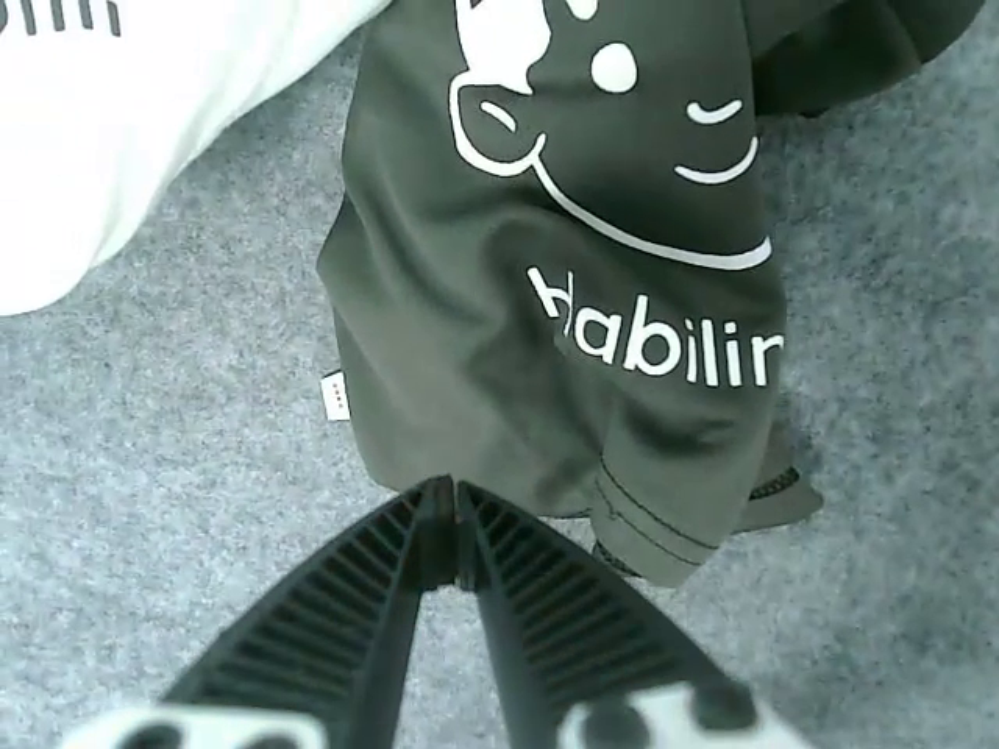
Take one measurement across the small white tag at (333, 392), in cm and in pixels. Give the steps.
Real size: about 1.2 cm
Endpoints: (331, 376), (338, 420)
Size in the image = sqrt((338 - 331)^2 + (420 - 376)^2) = 45 px
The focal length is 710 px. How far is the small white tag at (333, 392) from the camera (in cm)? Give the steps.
Distance = focal length * real size / size in the image = 710 * 1.2 / 45 = 18.9 cm
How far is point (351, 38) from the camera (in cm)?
16.3
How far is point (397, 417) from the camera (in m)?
0.181
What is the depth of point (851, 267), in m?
0.182
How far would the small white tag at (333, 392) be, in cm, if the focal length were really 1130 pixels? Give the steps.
Distance = focal length * real size / size in the image = 1130 * 1.2 / 45 = 30.1 cm
